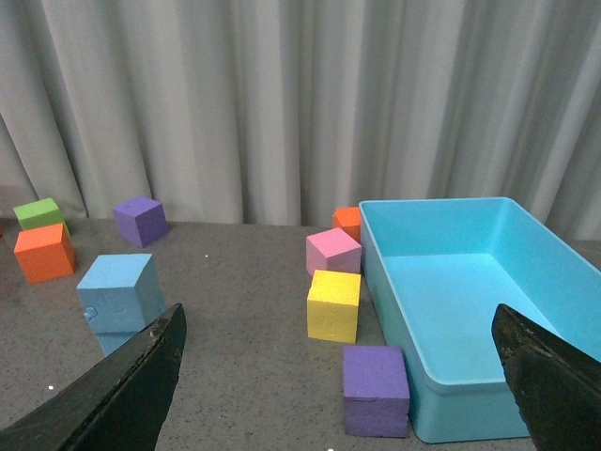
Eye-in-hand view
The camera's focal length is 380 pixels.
[request] Going 40 centimeters along the direction the fingers point: short of the yellow cube still? Return a boolean.
[reply] False
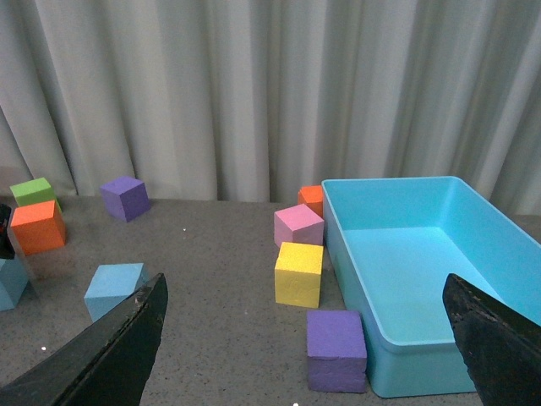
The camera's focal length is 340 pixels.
[request] Going 10 centimeters along the direction the fingers point: short of the yellow cube still? Return a boolean.
[reply] True
